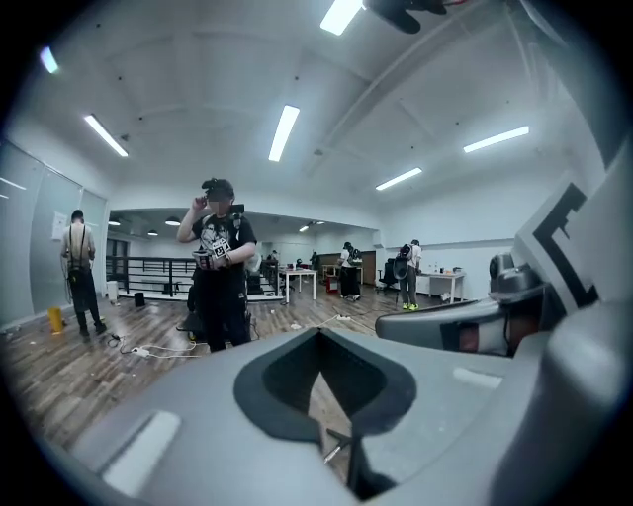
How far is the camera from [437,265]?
3.272m

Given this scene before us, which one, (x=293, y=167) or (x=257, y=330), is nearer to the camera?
(x=257, y=330)

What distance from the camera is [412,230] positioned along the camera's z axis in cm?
392.3

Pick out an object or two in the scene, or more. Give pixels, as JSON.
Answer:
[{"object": "person", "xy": [219, 267]}]

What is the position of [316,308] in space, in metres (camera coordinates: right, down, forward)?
(-0.051, 1.138, 3.017)

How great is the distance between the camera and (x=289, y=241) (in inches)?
231.48

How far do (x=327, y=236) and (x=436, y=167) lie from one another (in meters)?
4.594

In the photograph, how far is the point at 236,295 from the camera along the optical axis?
0.976 metres

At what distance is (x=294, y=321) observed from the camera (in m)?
2.313

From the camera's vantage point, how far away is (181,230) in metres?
0.899

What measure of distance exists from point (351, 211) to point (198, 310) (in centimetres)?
449.2

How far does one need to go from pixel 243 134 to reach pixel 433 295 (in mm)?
5880

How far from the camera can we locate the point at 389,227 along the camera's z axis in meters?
4.731

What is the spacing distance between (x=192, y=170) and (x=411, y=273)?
5.414m

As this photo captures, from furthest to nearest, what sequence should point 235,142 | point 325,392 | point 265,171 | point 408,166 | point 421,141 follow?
point 265,171 → point 408,166 → point 235,142 → point 421,141 → point 325,392

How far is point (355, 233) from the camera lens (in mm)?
6137

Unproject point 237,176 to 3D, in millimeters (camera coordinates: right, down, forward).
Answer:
(-1996, -1924, 3143)

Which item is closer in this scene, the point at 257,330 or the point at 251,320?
the point at 257,330
